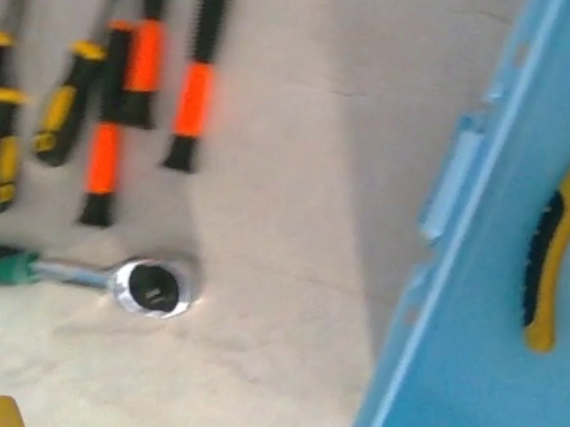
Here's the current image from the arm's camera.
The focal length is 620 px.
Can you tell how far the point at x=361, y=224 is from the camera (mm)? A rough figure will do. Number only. 257
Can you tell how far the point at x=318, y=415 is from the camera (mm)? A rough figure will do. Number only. 269
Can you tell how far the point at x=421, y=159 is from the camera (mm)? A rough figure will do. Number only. 246
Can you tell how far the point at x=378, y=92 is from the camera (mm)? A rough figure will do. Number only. 250
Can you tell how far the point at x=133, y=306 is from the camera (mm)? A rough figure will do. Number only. 281
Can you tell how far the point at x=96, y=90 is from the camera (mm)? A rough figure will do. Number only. 291
